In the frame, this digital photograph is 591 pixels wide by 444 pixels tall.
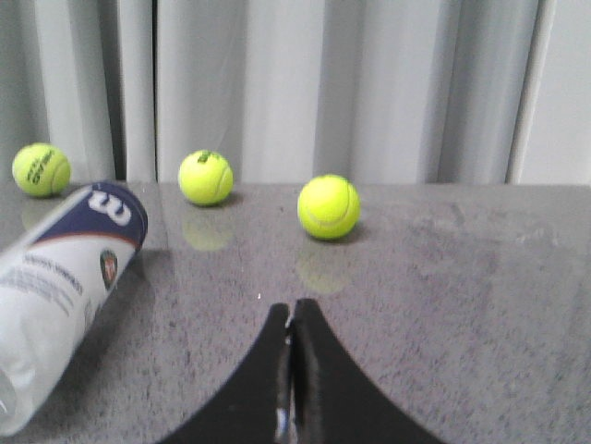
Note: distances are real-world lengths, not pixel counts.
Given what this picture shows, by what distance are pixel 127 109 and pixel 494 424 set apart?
571mm

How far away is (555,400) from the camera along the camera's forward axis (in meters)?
0.275

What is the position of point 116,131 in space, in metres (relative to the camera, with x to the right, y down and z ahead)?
(-0.254, -0.115, 0.661)

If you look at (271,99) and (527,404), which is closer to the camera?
(527,404)

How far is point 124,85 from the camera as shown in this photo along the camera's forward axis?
24.52 inches

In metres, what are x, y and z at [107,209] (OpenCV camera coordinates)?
(-0.149, -0.001, 0.369)

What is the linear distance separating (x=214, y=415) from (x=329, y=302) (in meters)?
0.310

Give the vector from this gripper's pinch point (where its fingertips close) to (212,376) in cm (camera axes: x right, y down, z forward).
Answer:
(-5.3, 7.2, 17.1)

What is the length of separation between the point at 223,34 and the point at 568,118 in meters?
0.501

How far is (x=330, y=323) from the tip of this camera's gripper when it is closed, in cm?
23.5

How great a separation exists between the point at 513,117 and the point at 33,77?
685mm

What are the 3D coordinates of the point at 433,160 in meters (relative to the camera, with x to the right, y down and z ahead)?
(0.214, -0.077, 0.691)

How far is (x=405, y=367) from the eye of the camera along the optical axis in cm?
29.9

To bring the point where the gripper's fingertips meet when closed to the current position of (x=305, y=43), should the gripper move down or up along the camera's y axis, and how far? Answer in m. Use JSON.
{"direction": "up", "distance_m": 0.256}

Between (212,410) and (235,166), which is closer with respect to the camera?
(212,410)

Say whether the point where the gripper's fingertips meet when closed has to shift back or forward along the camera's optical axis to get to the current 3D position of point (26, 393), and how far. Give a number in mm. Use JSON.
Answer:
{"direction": "forward", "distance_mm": 115}

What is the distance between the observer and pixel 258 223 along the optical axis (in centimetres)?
52.4

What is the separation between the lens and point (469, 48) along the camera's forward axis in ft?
2.087

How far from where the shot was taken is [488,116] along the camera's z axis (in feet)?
2.166

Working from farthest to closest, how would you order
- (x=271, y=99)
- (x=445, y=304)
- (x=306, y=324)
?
(x=271, y=99) > (x=445, y=304) > (x=306, y=324)

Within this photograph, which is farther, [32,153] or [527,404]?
[32,153]

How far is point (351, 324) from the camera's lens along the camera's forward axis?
343 millimetres

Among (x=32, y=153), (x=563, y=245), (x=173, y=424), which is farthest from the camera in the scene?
(x=32, y=153)

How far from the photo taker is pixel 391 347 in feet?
1.043

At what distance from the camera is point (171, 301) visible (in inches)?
14.47

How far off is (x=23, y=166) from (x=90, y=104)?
12.4 cm

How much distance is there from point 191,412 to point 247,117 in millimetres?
468
